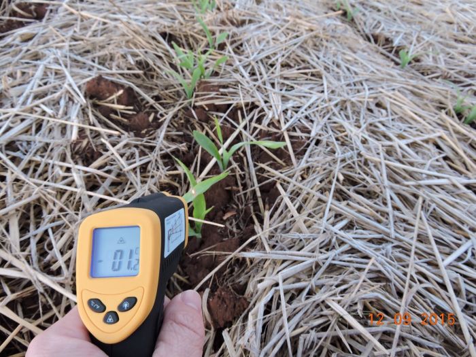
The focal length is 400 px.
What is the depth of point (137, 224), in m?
0.204
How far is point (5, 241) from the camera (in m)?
0.255
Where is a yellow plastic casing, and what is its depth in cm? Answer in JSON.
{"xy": [120, 284], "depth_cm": 20.3}
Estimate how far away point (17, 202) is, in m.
0.267
